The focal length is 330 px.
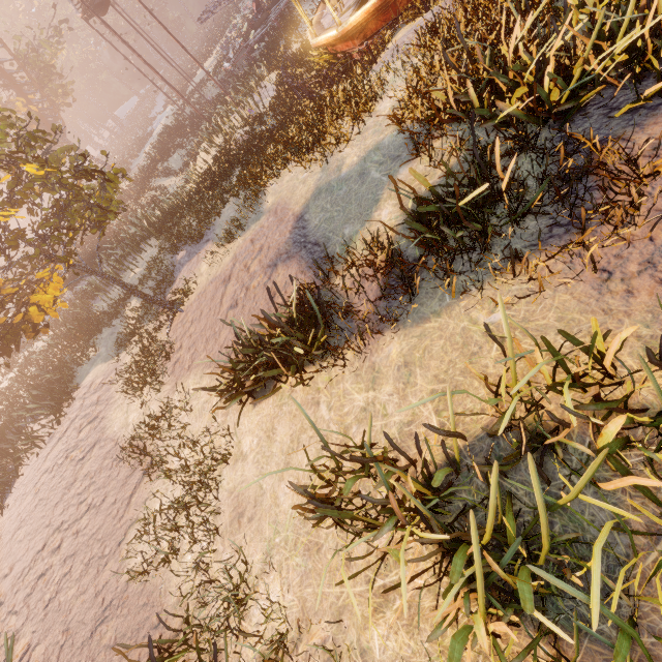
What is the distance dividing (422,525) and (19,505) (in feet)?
36.9

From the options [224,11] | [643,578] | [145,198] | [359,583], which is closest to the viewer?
[643,578]

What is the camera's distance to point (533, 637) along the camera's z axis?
8.66 feet

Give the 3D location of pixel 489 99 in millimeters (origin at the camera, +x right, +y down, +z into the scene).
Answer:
(2449, -3566, 5105)

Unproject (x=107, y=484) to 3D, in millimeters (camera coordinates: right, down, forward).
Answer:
(-5286, 3625, 7812)

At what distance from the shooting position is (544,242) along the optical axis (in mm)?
4070

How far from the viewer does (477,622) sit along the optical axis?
2.51m

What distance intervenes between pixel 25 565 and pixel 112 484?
2.32 metres

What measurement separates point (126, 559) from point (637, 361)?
7843mm

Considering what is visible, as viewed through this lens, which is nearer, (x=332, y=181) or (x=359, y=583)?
(x=359, y=583)

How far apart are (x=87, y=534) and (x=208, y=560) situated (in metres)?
3.84

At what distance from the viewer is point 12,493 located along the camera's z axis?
9664 mm

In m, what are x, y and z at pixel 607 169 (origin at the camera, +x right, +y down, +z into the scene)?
(3.26, -1.91, 3.90)

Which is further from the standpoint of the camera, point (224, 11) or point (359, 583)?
point (224, 11)

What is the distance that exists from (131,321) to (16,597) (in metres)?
8.32

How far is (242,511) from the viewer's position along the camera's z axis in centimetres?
528

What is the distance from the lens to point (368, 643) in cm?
338

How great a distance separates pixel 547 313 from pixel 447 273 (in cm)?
126

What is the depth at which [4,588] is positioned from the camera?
7.18m

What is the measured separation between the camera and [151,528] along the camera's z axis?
20.5 ft

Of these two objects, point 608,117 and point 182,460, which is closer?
point 608,117

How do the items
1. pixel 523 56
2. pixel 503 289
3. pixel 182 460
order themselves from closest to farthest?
1. pixel 503 289
2. pixel 523 56
3. pixel 182 460

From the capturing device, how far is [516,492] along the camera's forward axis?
3215 mm
